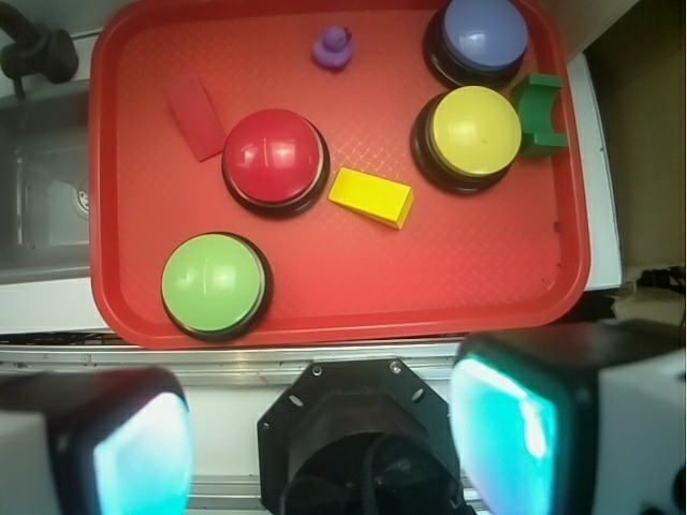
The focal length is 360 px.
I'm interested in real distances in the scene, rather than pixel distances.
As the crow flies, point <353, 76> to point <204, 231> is 19.1 cm.
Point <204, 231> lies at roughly 30.2 cm from the camera.
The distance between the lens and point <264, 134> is 27.4 cm.
